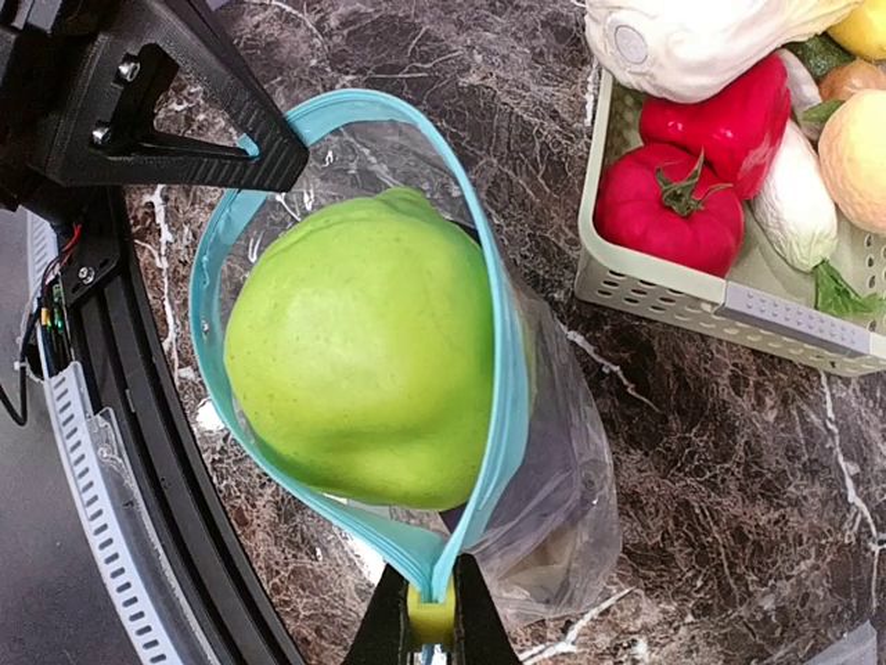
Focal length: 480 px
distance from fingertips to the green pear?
around 0.055 m
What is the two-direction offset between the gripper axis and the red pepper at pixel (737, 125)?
0.144 m right and 0.099 m up
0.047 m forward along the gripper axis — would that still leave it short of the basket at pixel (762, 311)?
yes
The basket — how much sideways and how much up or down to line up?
0.129 m right and 0.028 m up
